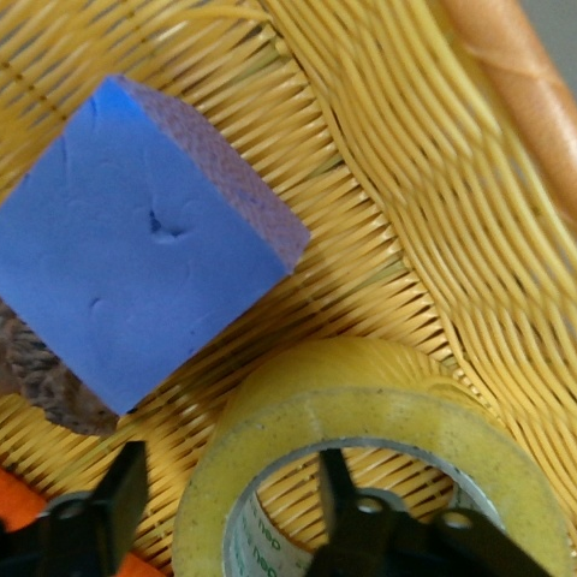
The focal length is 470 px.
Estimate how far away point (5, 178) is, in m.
0.172
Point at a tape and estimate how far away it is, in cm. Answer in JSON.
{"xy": [345, 391], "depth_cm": 11.9}
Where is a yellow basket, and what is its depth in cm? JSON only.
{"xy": [417, 129], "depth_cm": 12.0}
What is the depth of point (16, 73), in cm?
14.7
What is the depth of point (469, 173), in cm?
11.3
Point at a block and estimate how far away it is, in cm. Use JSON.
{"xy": [138, 237], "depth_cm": 11.4}
